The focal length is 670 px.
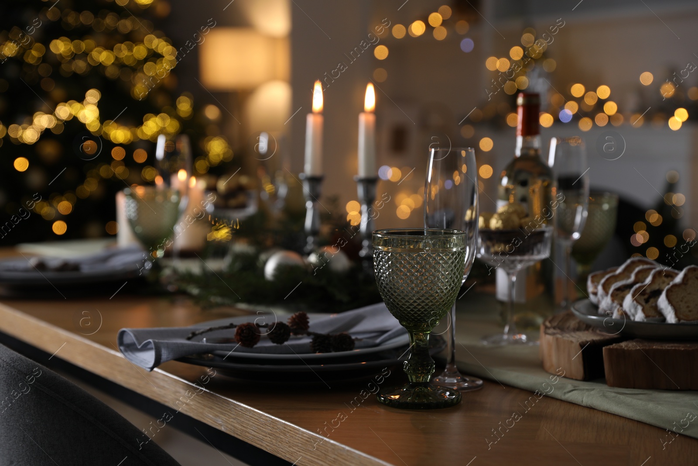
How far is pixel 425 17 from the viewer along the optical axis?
13.0 feet

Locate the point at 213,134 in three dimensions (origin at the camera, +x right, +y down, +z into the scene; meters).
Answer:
(-0.86, -0.63, 4.29)

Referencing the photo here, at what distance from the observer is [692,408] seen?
572 mm

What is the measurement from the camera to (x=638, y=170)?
3.36 metres

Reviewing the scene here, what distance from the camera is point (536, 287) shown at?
0.92 meters

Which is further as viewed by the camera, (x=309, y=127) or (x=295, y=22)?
(x=295, y=22)

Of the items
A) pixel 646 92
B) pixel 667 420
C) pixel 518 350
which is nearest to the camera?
pixel 667 420

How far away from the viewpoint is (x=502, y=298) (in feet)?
2.95

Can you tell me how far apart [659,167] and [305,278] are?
278 centimetres

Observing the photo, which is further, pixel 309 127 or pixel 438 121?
pixel 438 121

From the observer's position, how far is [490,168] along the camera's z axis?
3.86m

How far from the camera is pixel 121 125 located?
374 cm

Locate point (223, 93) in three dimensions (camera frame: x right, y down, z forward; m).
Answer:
(-0.89, -0.99, 4.81)

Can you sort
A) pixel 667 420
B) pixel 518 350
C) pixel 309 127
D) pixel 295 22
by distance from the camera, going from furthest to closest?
pixel 295 22 > pixel 309 127 > pixel 518 350 > pixel 667 420

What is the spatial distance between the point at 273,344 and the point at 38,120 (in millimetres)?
3186

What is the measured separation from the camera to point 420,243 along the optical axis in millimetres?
599

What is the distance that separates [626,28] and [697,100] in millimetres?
653

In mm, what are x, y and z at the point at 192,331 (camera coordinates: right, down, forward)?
(-174, 109, 750)

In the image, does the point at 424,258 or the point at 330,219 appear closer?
the point at 424,258

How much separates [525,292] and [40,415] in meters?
0.62

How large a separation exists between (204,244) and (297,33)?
274 cm

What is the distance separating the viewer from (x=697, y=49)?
3324 millimetres

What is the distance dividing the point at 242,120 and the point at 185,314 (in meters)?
3.77
